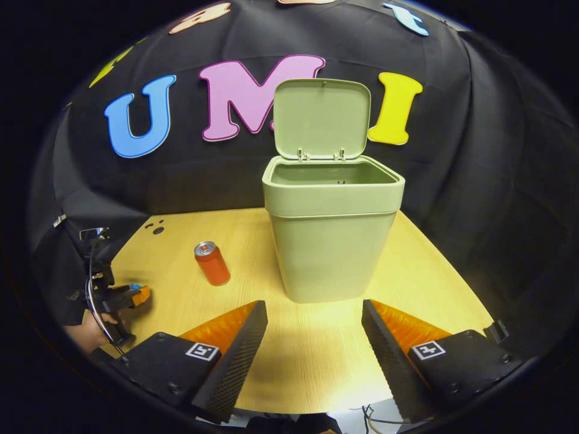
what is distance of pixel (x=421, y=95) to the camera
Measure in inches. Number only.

15.4

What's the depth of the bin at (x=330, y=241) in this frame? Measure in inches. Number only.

10.5

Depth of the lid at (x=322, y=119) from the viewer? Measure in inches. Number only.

13.0

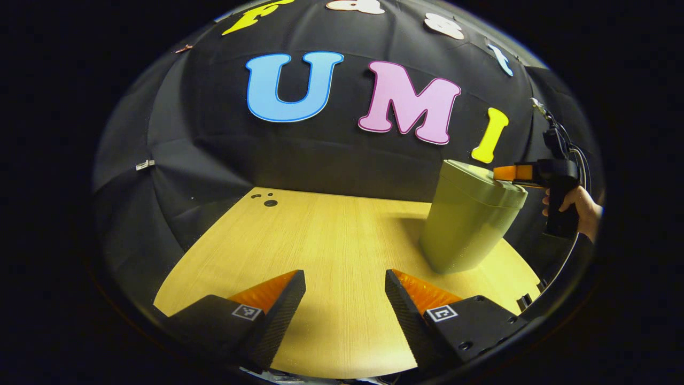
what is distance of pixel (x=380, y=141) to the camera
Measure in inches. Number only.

22.5

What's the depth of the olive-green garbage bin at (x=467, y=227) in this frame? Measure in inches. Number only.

10.9

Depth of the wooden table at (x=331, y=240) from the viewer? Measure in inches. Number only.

19.1

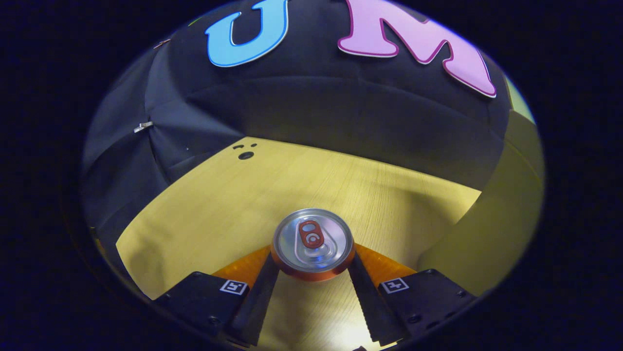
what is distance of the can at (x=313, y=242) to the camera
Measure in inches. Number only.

3.6

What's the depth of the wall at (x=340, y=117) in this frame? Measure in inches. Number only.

14.2

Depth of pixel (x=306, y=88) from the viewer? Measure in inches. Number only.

12.4

